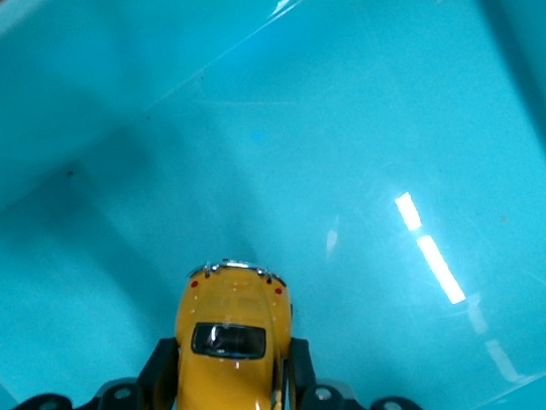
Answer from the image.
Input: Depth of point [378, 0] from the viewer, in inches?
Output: 6.5
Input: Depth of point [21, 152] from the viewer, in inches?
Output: 5.6
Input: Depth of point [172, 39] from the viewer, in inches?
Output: 5.4
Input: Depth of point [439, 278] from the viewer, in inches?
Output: 7.5
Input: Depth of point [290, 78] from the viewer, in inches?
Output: 6.7
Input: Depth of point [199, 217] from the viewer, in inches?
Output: 7.2
